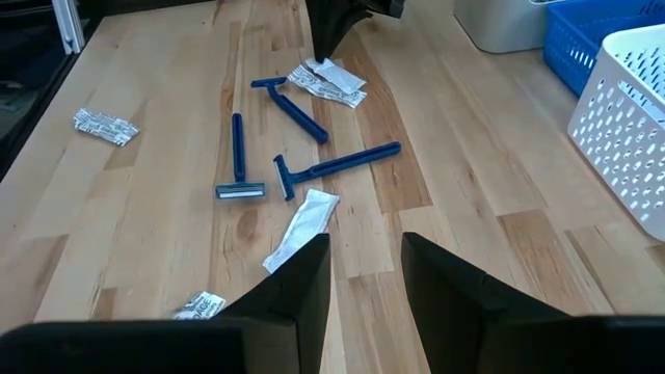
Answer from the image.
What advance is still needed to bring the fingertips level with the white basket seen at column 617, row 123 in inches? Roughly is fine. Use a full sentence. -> Measured along the approach axis, the fingertips are short of the white basket seen at column 617, row 123 by 6 inches.
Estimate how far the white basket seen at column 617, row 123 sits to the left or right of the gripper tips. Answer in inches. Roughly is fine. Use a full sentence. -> Seen from the wrist camera, the white basket seen at column 617, row 123 is offset from the fingertips by 8 inches right.
